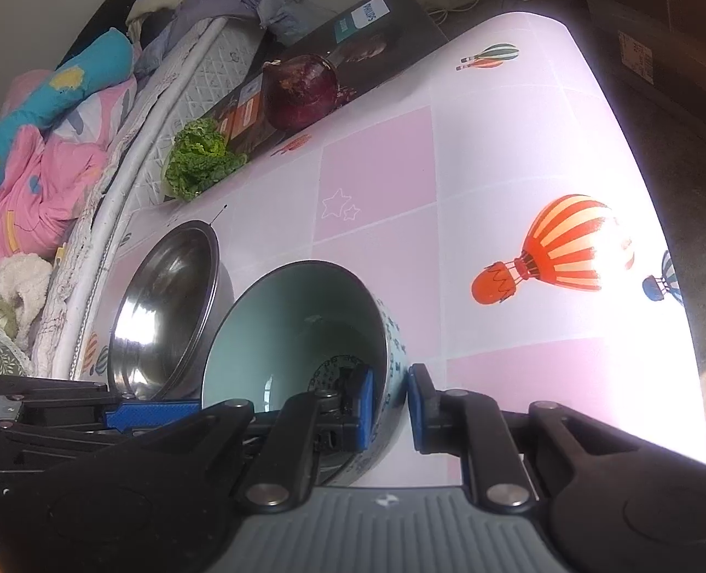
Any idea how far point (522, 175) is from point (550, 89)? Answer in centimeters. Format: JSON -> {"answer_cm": 9.6}
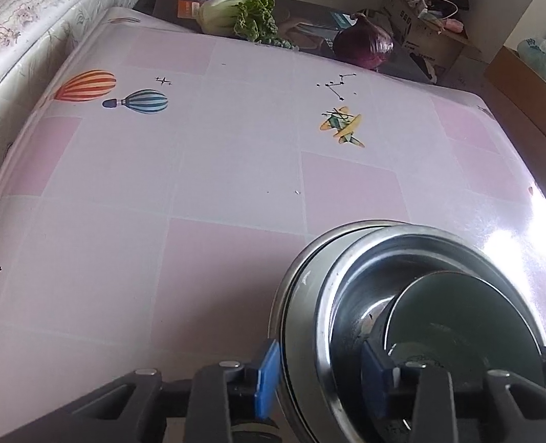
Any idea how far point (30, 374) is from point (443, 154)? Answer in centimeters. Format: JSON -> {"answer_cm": 44.8}
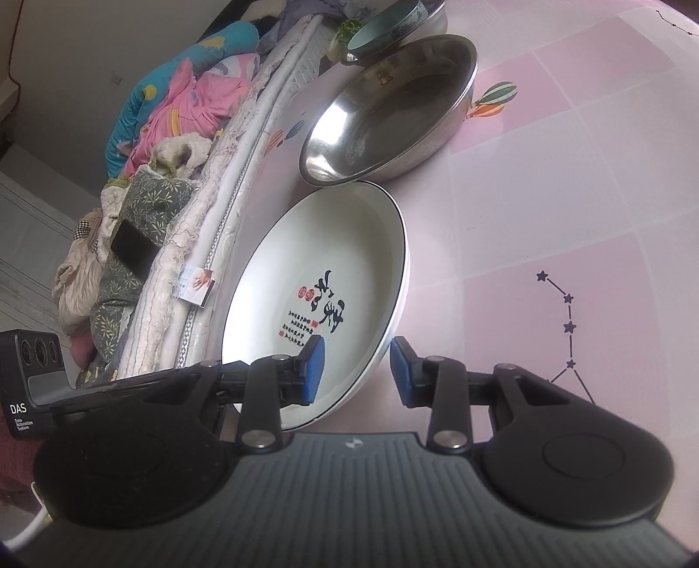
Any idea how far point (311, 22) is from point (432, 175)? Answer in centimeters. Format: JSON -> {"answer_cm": 131.8}
